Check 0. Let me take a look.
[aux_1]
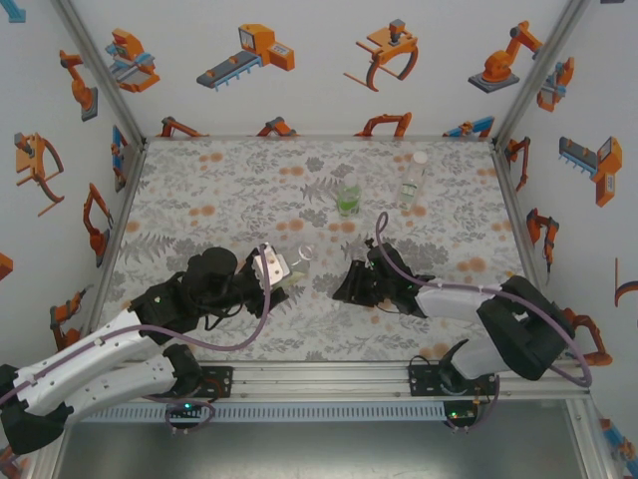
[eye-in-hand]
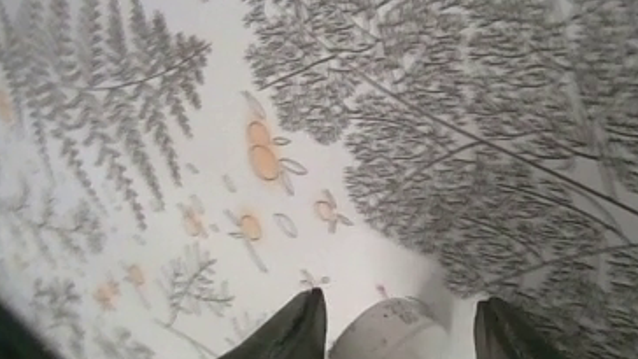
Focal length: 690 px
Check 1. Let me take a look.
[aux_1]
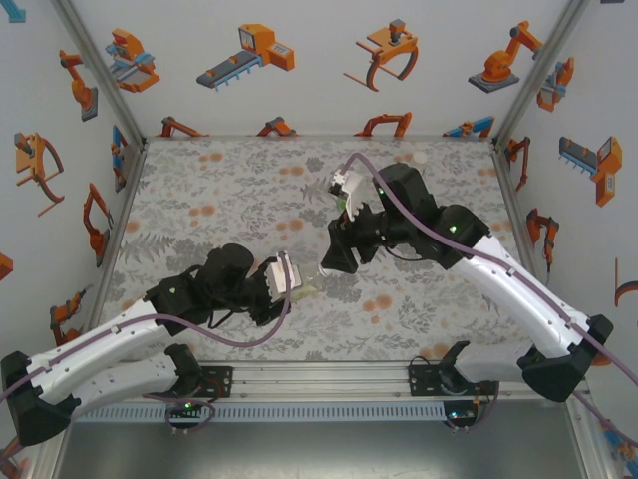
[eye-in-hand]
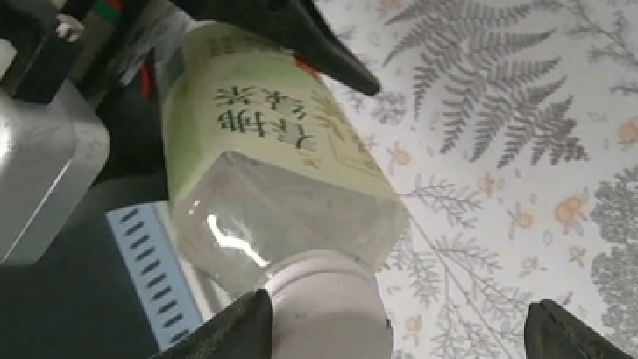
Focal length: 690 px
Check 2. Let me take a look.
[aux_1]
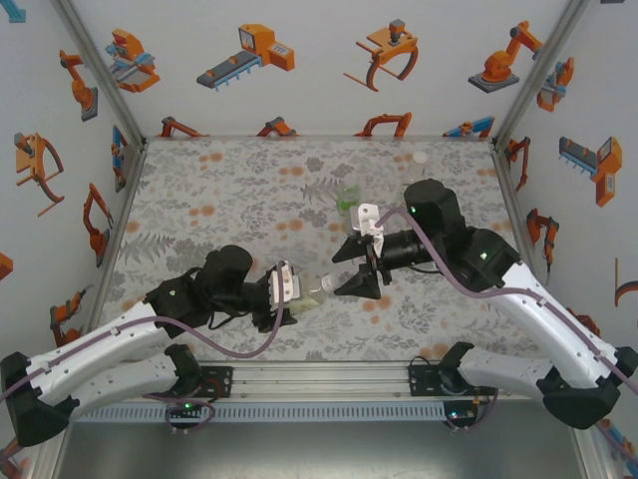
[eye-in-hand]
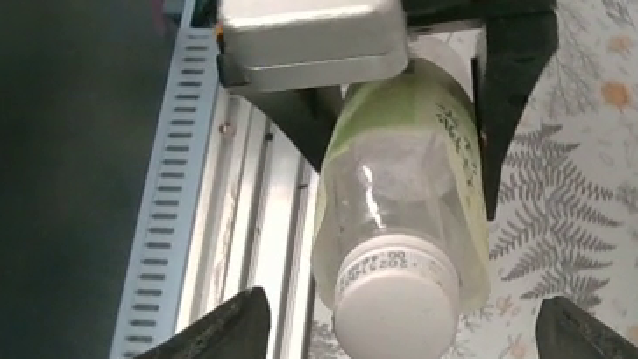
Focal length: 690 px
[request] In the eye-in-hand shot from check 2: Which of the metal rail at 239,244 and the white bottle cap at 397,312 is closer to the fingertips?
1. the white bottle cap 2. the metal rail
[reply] 1. the white bottle cap
